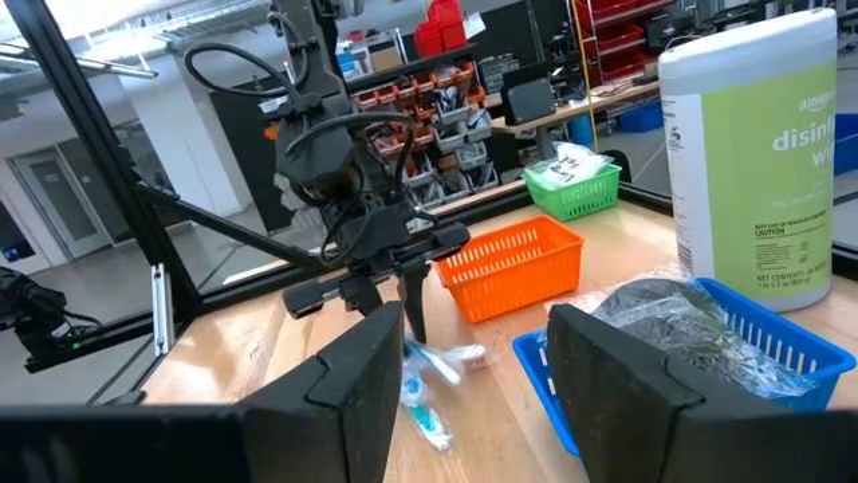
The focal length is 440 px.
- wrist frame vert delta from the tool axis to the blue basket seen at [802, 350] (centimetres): 8.3 down
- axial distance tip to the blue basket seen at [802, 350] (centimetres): 10.7
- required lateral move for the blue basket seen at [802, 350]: right
